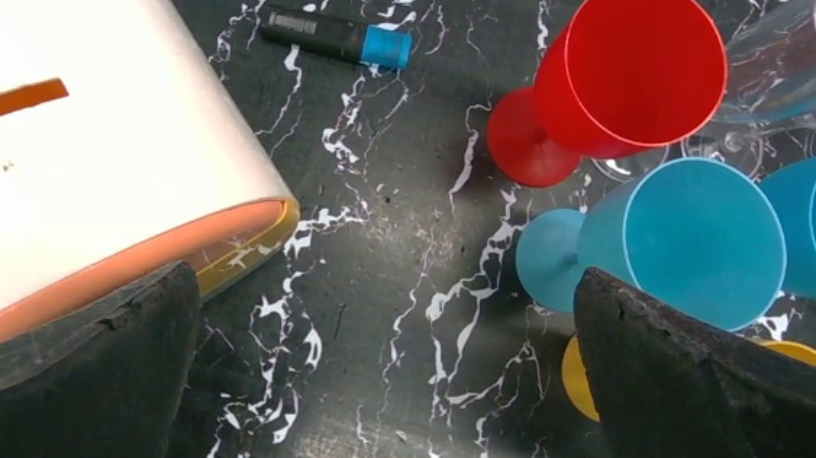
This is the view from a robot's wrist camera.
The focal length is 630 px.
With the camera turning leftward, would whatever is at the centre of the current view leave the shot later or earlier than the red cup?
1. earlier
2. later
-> 2
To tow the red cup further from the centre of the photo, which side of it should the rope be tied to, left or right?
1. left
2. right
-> 2
